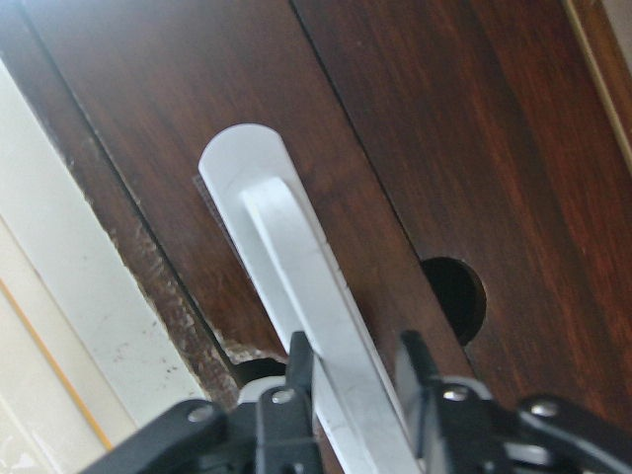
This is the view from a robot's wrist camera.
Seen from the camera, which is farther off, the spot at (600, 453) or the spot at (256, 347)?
spot at (256, 347)

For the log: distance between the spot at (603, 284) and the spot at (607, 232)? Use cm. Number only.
2.2

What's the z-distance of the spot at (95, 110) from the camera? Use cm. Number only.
14.9

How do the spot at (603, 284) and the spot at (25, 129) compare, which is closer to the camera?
spot at (25, 129)

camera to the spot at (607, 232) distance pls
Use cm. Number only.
18.9

